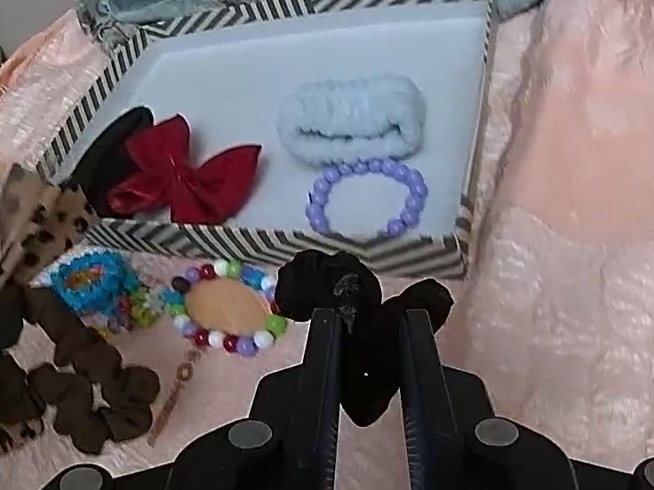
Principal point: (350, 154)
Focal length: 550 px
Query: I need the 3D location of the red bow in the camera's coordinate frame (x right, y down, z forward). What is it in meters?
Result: (-0.091, 0.003, 0.322)
